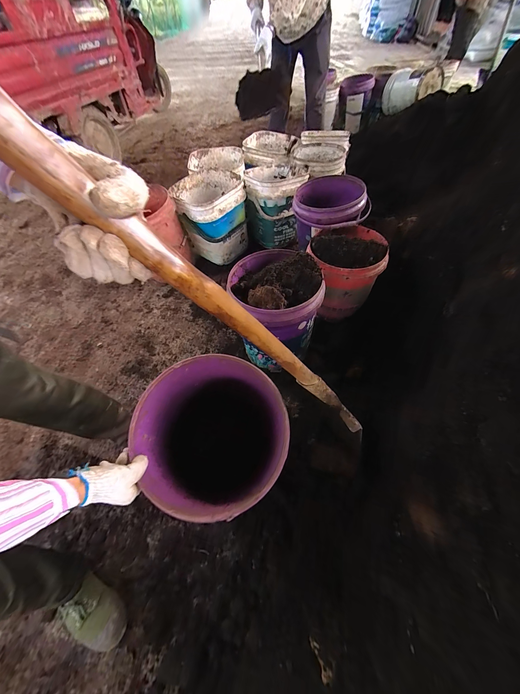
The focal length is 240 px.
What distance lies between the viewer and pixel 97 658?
57.5 centimetres

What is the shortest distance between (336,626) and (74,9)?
316.3 centimetres

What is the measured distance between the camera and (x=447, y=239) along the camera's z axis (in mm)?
1073

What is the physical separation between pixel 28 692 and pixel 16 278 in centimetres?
169.3

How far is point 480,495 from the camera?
1.473ft

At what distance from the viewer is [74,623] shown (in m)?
0.568

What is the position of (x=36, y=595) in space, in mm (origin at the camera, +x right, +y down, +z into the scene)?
(-470, 523, 512)

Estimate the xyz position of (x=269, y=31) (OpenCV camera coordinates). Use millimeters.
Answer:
(44, -1496, 1157)

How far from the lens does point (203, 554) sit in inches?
26.31

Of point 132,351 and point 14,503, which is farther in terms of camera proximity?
point 132,351

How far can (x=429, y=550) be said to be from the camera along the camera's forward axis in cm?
46.8

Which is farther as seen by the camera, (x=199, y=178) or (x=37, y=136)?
(x=199, y=178)

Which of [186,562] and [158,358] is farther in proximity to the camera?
[158,358]

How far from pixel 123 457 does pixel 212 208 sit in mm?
1061

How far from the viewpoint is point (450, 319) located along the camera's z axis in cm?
81.3

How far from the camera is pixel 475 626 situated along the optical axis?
0.388 m

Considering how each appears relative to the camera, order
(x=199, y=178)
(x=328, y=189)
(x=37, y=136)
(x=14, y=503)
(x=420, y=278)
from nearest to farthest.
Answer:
(x=37, y=136) → (x=14, y=503) → (x=420, y=278) → (x=328, y=189) → (x=199, y=178)

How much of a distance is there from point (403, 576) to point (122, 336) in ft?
4.057

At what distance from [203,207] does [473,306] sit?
1090 millimetres

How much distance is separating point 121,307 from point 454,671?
1493 millimetres

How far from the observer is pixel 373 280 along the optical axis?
87.9cm

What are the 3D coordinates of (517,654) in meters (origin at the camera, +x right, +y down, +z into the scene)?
(0.373, 0.445, 0.352)

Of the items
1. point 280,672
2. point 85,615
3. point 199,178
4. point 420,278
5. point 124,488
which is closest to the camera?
point 124,488
